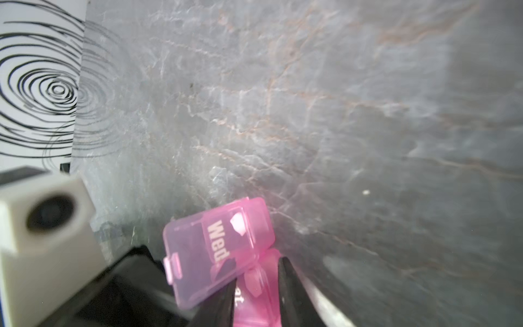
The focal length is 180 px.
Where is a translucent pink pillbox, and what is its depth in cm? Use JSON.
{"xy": [216, 242], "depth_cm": 7.8}
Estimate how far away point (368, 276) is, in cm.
8.1
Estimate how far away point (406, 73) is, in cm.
7.1
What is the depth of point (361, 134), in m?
0.081
